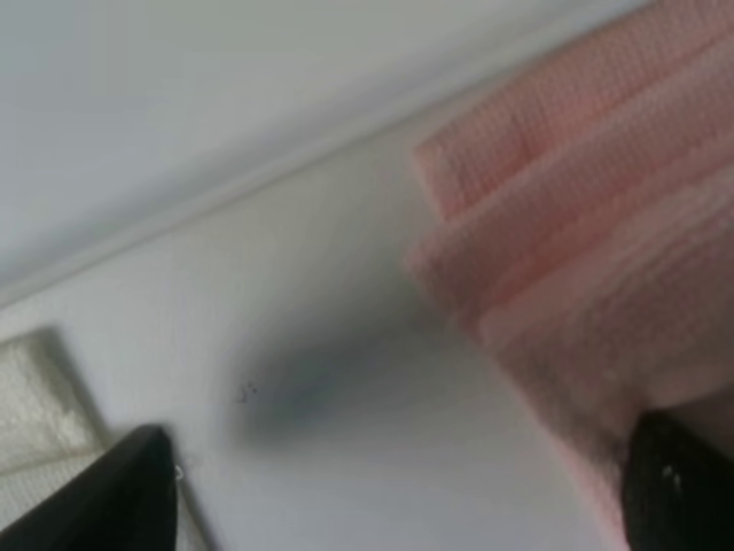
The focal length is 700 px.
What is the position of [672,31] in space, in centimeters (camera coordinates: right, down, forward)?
(4.7, -3.6, 10.7)

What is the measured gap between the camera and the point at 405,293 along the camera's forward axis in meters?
0.124

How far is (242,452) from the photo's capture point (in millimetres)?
136

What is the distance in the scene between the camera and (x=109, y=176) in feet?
0.406

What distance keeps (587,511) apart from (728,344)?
0.042 meters

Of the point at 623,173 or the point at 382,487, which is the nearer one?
the point at 623,173

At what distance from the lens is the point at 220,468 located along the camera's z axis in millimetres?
137

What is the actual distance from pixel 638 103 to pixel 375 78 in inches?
1.63

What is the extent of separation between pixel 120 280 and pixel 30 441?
0.039m

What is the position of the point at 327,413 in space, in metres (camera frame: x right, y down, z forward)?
(-0.007, 0.027, 0.132)

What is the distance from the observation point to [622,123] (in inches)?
4.30

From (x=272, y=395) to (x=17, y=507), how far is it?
0.192 feet

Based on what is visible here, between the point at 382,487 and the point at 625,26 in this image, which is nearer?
the point at 625,26

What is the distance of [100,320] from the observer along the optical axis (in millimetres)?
131

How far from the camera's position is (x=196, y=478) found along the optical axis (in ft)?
0.452

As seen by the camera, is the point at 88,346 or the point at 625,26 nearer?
the point at 625,26

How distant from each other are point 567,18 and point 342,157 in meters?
0.042

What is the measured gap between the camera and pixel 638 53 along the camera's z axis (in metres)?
0.109

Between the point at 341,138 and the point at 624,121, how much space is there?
4.5cm

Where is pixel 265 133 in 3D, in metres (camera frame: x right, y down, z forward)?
(-0.017, -0.023, 0.119)

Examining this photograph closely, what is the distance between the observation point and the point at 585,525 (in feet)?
0.434
